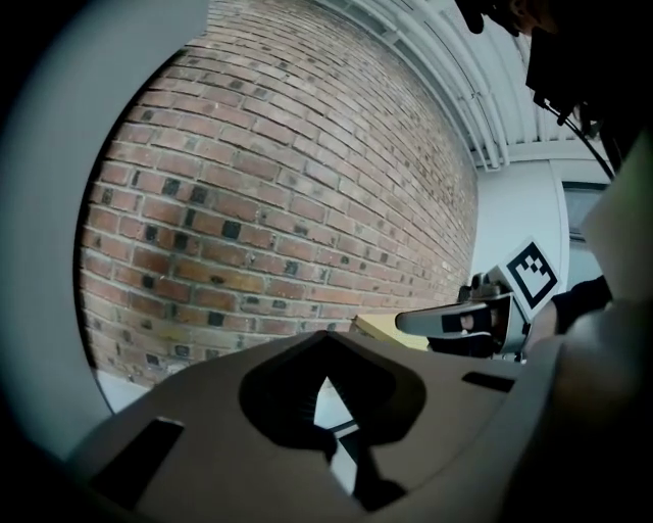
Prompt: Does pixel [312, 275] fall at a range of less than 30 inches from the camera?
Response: yes

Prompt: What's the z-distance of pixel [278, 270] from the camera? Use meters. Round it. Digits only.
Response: 0.41

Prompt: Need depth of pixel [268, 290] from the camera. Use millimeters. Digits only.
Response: 403

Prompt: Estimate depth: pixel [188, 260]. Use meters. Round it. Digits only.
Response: 0.30

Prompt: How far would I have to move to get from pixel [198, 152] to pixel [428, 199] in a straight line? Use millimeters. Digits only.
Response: 1004

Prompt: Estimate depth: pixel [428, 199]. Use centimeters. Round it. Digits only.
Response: 73

